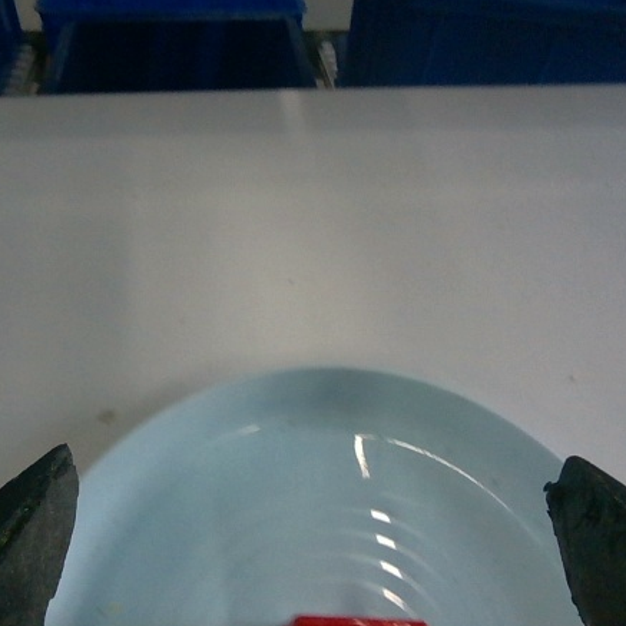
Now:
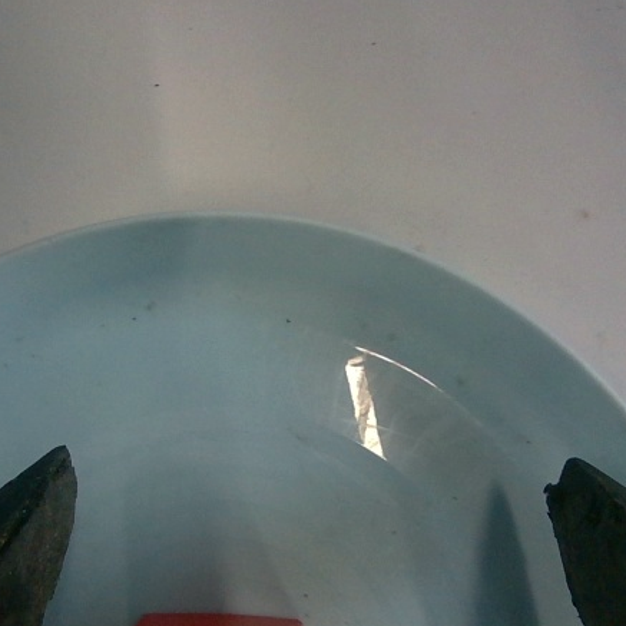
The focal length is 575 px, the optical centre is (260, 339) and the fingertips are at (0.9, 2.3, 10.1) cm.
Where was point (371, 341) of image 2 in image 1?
[438, 453]
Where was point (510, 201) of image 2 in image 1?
[524, 368]
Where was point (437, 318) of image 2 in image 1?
[480, 439]
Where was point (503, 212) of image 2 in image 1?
[519, 375]
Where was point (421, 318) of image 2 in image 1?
[470, 439]
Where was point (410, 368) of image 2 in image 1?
[463, 472]
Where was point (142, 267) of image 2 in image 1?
[293, 397]
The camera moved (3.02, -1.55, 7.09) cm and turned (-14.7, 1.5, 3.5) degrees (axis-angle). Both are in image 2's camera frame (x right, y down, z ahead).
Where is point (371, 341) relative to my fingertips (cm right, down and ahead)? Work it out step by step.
Same point in image 1: (438, 453)
Lens distortion: small
With the camera's turn undone = (438, 453) rotated by (14.7, -1.5, -3.5) degrees = (421, 293)
Shift in x = 421 − 371 = 50 px
Pixels from centre = 421 − 260 = 161 px
Depth = (focal length × move right − pixels from centre × move ahead) ÷ shift = (575 × 3.02 − 161 × 7.09) ÷ 50 = (1736.5 − 1141.49) ÷ 50 = 595.01 ÷ 50 = 11.9 cm
Right of the camera = (x − centre x) × depth ÷ focal length = (371 − 260) × 11.9 ÷ 575 = 2.3 cm
Down from the camera = (y − centre y) × depth ÷ focal length = (341 − 339) × 11.9 ÷ 575 = 0.0 cm
Offset = (right, down, depth) − fingertips = (2.3, 0.0, 11.9) − (0.9, 2.3, 10.1) = (1.4, -2.3, 1.8) cm
Between the fingers? no
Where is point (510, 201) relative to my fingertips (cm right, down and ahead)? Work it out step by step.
Same point in image 1: (524, 368)
Lens distortion: small
With the camera's turn undone = (524, 368) rotated by (14.7, -1.5, -3.5) degrees = (509, 203)
Shift in y = 203 − 201 = 2 px, too small to triangulate
Depth ≈ 14.5 cm
Right of the camera = (x − centre x) × depth ÷ focal length = (510 − 260) × 14.5 ÷ 575 = 6.3 cm
Down from the camera = (y − centre y) × depth ÷ focal length = (201 − 339) × 14.5 ÷ 575 = -3.5 cm
Offset = (right, down, depth) − fingertips = (6.3, -3.5, 14.5) − (0.9, 2.3, 10.1) = (5.4, -5.8, 4.4) cm
Between the fingers? no
